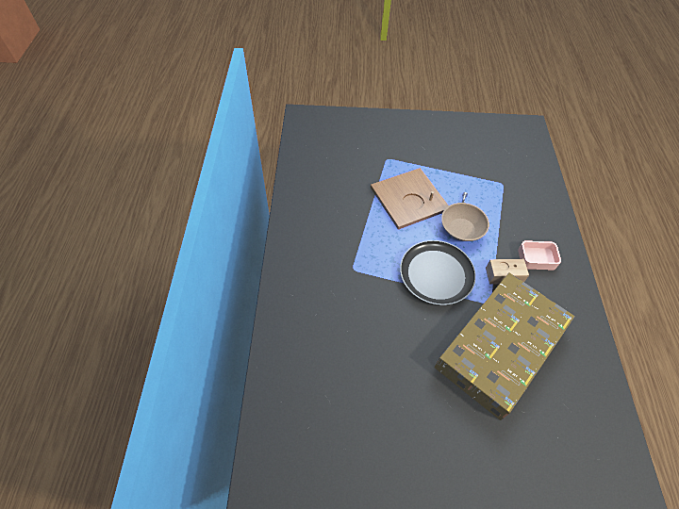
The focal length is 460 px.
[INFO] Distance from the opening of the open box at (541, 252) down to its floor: 0.020 meters
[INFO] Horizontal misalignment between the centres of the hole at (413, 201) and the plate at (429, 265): 0.182 meters
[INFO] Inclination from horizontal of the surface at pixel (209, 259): 90°
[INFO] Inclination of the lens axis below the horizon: 57°
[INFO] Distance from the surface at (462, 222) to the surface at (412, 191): 0.128 meters
